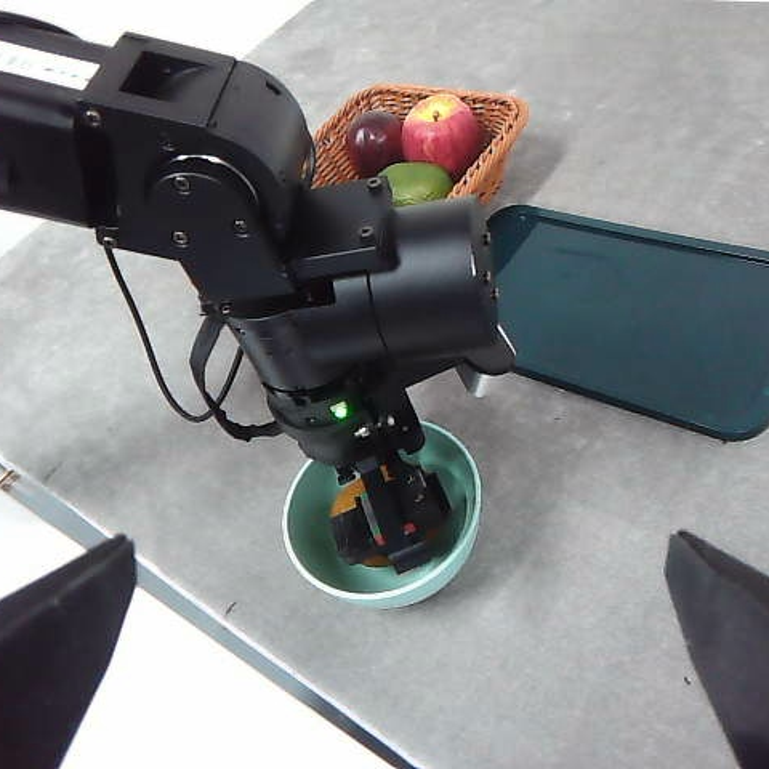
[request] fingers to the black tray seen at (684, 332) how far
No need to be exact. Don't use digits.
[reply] Four hundred thirty-four millimetres
